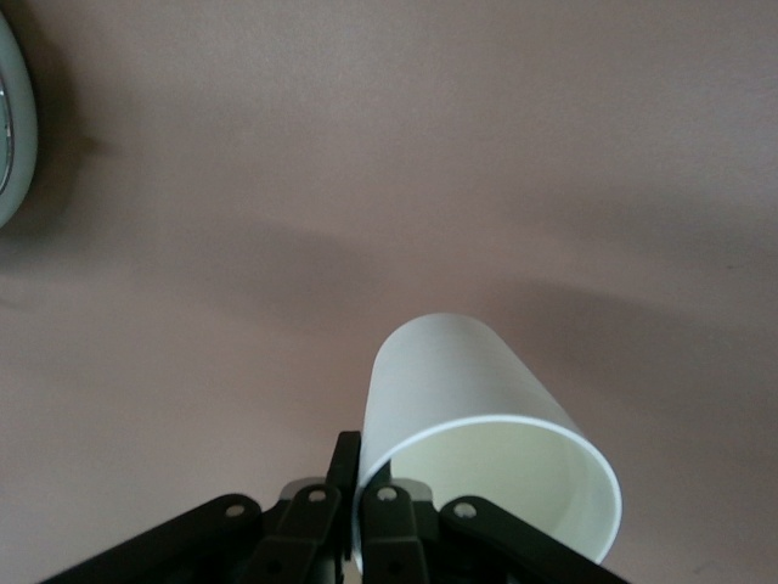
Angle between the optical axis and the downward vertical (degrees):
22 deg
